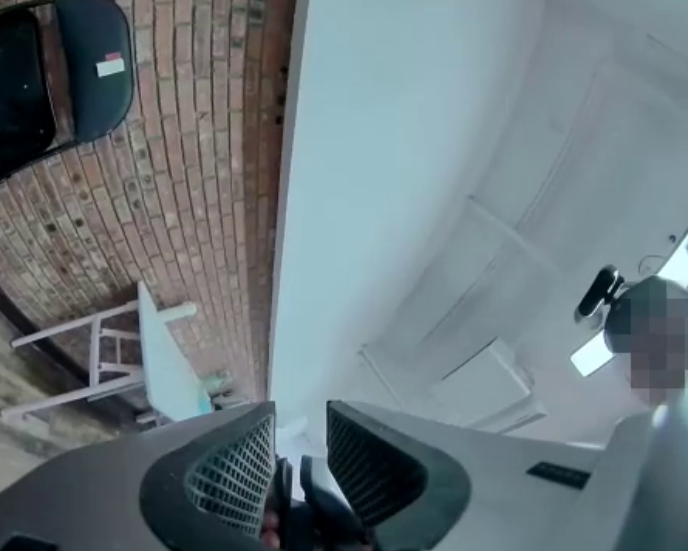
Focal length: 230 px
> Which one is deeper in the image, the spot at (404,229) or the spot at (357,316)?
spot at (357,316)
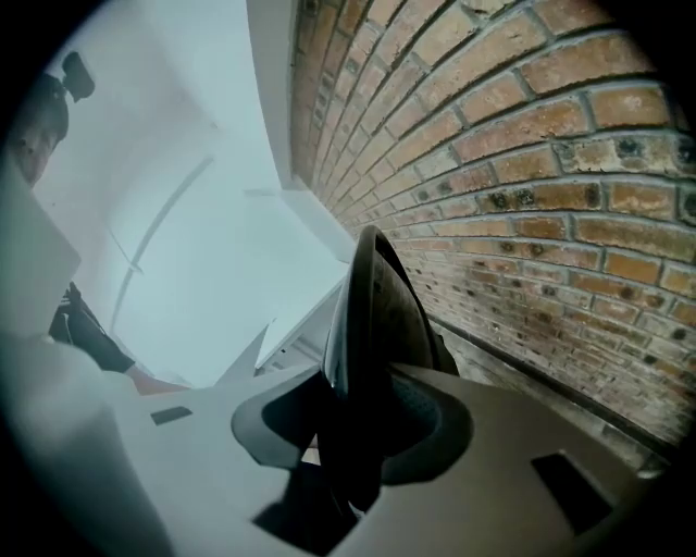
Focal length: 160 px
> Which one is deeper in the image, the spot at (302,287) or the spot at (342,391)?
spot at (302,287)
